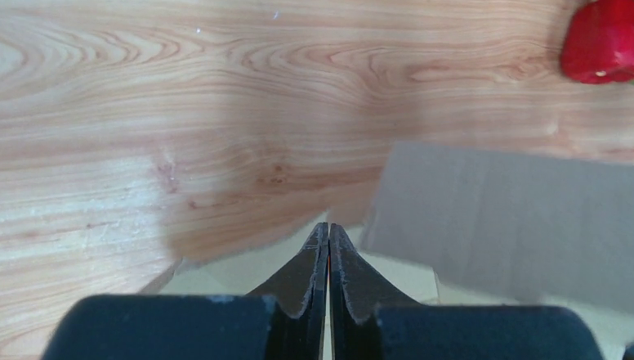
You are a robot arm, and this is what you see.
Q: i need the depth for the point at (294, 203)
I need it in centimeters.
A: 32.4 centimetres.
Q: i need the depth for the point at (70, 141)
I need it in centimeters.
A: 26.7 centimetres.
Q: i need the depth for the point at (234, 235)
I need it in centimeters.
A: 31.1 centimetres.
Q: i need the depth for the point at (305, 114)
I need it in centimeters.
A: 31.8 centimetres.
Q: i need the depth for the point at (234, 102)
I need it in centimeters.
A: 29.9 centimetres.
